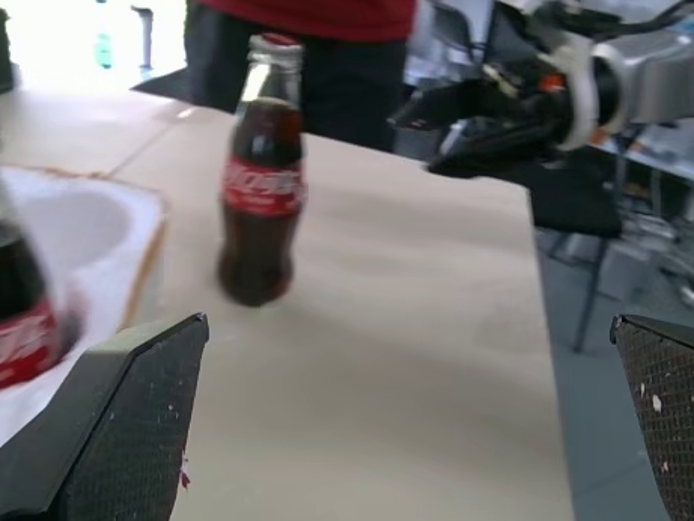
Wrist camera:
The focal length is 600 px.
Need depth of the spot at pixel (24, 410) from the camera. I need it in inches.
roughly 8.0 inches
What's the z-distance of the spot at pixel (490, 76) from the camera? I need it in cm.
roughly 40.5 centimetres
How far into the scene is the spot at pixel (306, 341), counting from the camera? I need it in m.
roughly 0.409 metres
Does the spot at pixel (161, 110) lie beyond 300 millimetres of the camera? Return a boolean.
true
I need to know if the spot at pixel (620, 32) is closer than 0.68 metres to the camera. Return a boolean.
true
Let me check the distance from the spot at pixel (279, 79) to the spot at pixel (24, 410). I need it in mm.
roughly 238 millimetres
